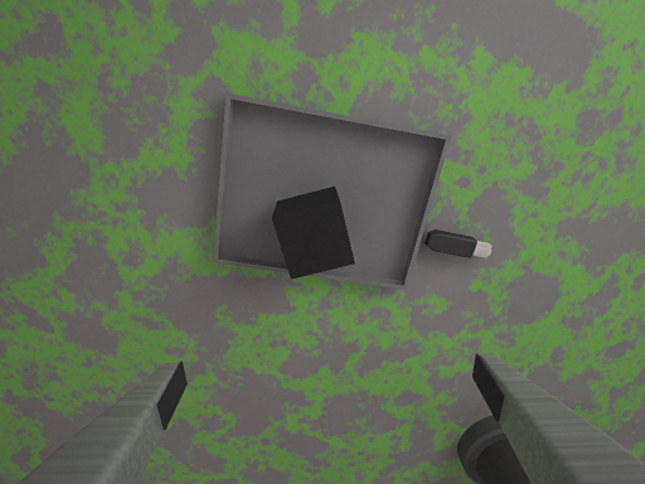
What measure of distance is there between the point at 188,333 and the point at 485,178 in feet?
0.961

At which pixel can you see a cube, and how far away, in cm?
(313, 232), 24.3 cm

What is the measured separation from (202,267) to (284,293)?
2.91 inches

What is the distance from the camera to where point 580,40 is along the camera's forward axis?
0.833 ft

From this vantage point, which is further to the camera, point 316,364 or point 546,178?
point 316,364

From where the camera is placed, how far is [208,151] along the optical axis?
0.270 m

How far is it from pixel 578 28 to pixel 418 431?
389mm

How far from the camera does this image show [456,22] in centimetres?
24.6

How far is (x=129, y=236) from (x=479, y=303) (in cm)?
31.4

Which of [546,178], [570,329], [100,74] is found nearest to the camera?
[100,74]

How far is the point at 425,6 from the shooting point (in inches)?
9.54

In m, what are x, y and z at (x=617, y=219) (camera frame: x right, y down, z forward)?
(0.255, -0.019, 0.305)

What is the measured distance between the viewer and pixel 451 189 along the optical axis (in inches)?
11.37

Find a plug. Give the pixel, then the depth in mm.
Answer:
(456, 245), 293 mm

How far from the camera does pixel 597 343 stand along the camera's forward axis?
351 millimetres

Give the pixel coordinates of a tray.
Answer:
[320,158]

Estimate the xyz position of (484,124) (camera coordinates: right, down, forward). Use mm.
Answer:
(124, -91, 272)

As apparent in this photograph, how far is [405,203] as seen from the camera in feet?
0.946

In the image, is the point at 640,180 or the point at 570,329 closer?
the point at 640,180

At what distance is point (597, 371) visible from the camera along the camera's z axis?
364 millimetres
